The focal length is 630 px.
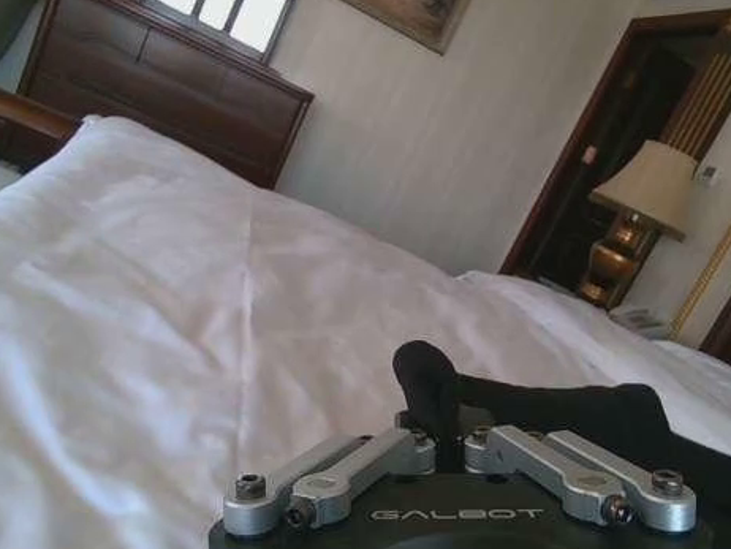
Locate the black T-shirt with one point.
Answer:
(568, 408)

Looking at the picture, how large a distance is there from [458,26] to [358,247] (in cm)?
256.2

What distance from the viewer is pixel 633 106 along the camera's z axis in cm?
359.4

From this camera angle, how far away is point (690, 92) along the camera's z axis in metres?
2.86

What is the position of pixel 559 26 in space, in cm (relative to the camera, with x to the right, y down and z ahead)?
(113.3, -145.0, 356.8)

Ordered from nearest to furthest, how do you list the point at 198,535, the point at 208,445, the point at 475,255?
the point at 198,535
the point at 208,445
the point at 475,255

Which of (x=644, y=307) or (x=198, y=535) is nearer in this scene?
(x=198, y=535)

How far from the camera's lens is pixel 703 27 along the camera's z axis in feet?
9.90

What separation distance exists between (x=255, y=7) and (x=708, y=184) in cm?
234.2

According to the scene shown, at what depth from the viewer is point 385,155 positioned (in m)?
3.61

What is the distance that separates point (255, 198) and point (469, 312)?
485mm

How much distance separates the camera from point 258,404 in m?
0.52

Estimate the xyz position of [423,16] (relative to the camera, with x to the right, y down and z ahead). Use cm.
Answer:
(32.1, -141.5, 340.6)

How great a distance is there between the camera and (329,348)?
0.72 metres

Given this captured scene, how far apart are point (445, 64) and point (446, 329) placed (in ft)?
9.22

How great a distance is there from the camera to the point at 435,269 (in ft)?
5.46

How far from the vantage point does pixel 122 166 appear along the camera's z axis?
1098mm

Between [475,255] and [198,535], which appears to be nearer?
[198,535]
